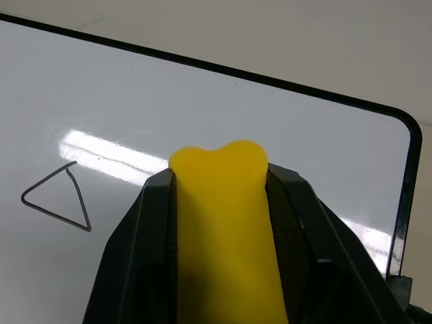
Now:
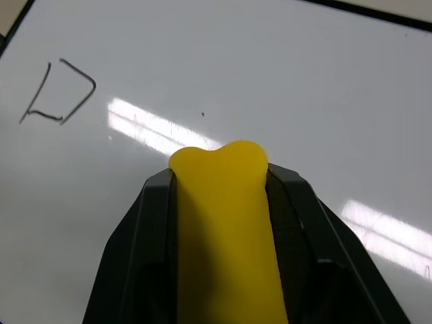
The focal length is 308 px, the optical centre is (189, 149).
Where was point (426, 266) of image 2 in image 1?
hidden
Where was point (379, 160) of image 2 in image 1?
hidden
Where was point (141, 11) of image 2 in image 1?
[22, 70]
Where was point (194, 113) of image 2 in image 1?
[70, 161]
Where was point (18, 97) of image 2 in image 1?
out of view
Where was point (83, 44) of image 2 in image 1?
out of view
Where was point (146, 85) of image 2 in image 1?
[27, 139]
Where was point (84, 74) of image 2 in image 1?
out of view
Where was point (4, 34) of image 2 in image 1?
out of view
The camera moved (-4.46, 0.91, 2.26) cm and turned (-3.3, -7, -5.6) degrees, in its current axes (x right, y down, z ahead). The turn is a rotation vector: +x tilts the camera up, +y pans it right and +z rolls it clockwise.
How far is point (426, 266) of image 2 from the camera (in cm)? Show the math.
Same point in image 1: hidden, so can't triangulate
Depth by eye ≈ 11.1 cm
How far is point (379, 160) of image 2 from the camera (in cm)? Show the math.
Same point in image 1: hidden, so can't triangulate
Depth by eye ≈ 12.3 cm
